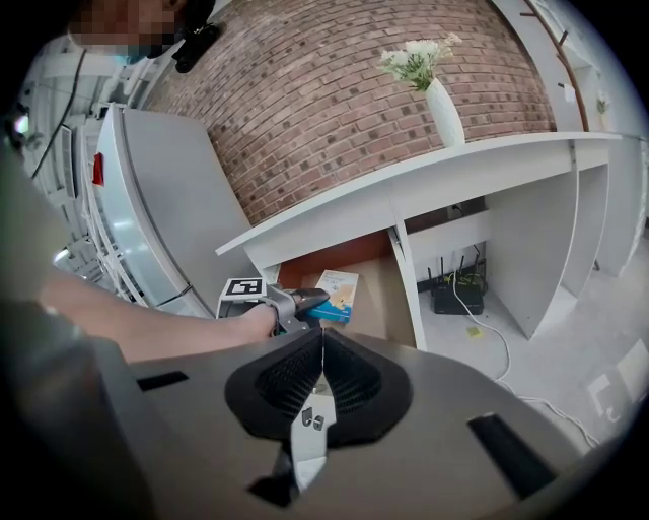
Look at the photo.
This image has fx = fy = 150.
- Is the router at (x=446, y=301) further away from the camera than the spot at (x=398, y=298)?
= yes
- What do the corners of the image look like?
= Dark, from the wide fisheye view.
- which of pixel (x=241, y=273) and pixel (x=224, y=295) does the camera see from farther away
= pixel (x=241, y=273)
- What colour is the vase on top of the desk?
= The vase is white.
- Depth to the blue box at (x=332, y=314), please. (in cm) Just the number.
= 27.9
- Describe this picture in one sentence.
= A fisheye view past a black gripper shows a person's arm reaching with a hand-held device towards a box in a white desk, in front of a brick-patterned wall.
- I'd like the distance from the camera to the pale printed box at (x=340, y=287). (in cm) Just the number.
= 34.0
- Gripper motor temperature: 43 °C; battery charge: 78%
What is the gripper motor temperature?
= 43 °C
